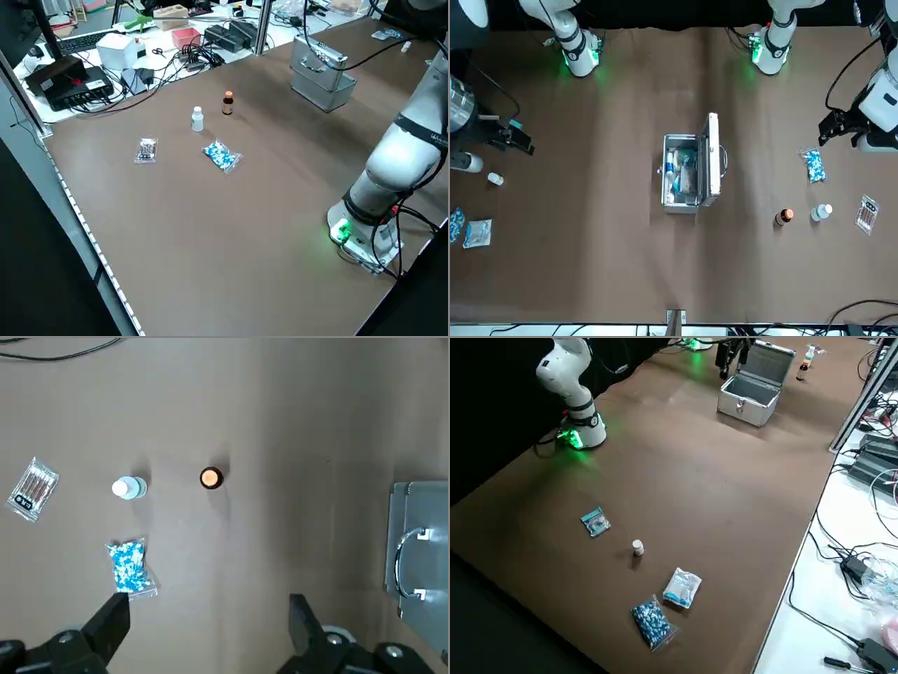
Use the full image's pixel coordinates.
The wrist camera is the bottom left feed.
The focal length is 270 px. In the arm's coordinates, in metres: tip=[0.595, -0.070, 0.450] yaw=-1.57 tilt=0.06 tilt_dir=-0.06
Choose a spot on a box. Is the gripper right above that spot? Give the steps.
Box: at (420, 548)
Going straight down, the gripper lands at: (224, 518)
Error right in the image ≈ 0.318 m
Error up in the image ≈ -0.031 m
Image right, in the arm's axes = (cos(yaw), sin(yaw)) = (cos(-1.57), sin(-1.57)) = (0.001, -1.000)
Image up, in the arm's axes = (-sin(yaw), cos(yaw)) = (1.000, 0.001)
Move = error right × image right + error up × image up = 0.318 × (0.001, -1.000) + (-0.031) × (1.000, 0.001) = (-0.031, -0.318) m
Target = tip + move = (0.595, -0.070) + (-0.031, -0.318) = (0.564, -0.388) m
Length of the move = √((-0.031)² + (-0.318)²) = 0.320 m
Lined up (within 0.02 m)? 0.320 ≥ 0.02, so no
